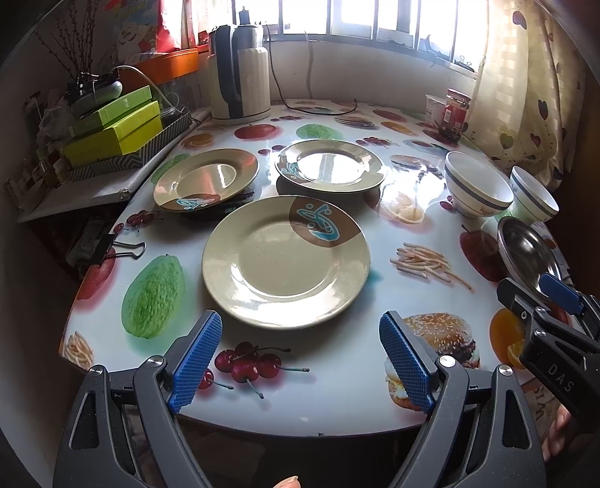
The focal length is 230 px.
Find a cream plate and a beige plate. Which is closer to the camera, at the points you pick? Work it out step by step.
Cream plate: at (323, 165), depth: about 30.3 cm
Beige plate: at (286, 261), depth: about 20.5 cm
Comparison: 20.5 < 30.3
Answer: beige plate
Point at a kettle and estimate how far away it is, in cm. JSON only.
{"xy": [238, 58], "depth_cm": 32.9}
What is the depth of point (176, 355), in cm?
7.3
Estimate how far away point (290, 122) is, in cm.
44.0
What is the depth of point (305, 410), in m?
0.129
